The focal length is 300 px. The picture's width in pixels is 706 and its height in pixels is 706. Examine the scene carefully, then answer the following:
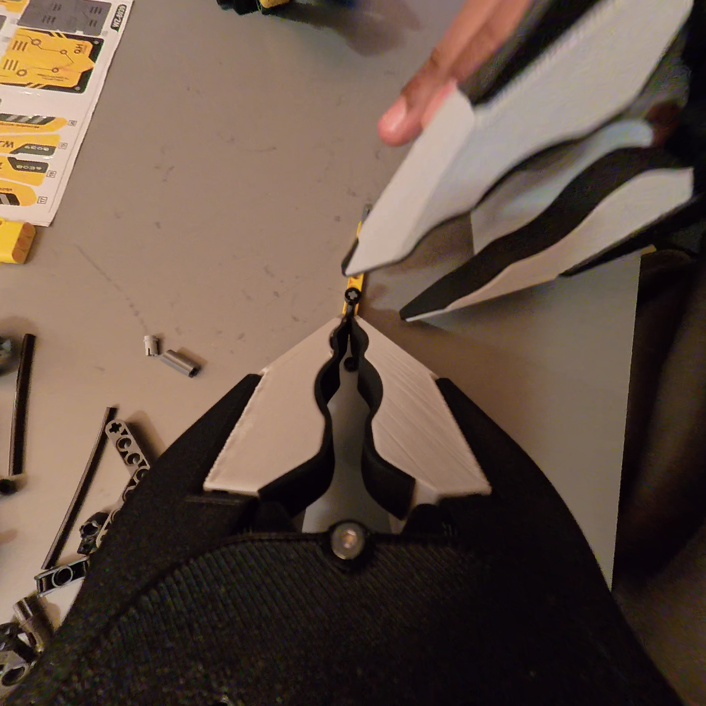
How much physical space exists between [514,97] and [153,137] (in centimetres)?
21.0

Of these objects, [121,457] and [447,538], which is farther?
[121,457]

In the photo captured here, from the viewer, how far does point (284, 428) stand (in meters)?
0.078

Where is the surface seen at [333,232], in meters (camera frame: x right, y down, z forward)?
(-0.012, -0.072, 0.177)

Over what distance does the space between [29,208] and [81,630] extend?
0.219 m

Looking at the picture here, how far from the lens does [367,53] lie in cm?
21.8

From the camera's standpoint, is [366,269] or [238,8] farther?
[238,8]

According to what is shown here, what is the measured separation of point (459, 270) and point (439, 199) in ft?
0.143

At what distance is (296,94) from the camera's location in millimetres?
202

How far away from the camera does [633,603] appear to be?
127 millimetres

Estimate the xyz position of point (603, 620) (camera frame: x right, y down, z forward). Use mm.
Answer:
(39, 42, 46)

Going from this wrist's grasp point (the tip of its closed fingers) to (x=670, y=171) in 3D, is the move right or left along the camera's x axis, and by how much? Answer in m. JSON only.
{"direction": "right", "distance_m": 0.093}

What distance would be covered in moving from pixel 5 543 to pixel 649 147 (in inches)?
10.79

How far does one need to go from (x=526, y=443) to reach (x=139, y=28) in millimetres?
365

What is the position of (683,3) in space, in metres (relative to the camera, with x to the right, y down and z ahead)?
(0.067, -0.071, 0.060)

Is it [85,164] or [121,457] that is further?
[85,164]

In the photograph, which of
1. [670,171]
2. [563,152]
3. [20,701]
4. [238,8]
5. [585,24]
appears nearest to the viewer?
[20,701]

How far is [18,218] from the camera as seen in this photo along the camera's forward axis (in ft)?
0.530

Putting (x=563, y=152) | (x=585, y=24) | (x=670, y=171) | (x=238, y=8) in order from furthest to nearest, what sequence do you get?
(x=238, y=8)
(x=563, y=152)
(x=670, y=171)
(x=585, y=24)

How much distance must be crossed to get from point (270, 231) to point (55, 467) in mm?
154

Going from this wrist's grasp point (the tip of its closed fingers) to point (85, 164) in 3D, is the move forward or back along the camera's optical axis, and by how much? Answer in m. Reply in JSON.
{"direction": "forward", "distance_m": 0.021}

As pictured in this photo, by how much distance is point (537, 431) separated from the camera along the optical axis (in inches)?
6.07

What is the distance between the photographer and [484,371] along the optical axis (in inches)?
6.33

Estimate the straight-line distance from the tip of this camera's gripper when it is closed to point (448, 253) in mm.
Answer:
78

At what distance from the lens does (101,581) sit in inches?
1.97

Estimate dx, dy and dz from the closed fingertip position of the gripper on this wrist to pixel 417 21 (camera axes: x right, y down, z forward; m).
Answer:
(0.050, -0.245, 0.079)

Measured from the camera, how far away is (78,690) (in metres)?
0.037
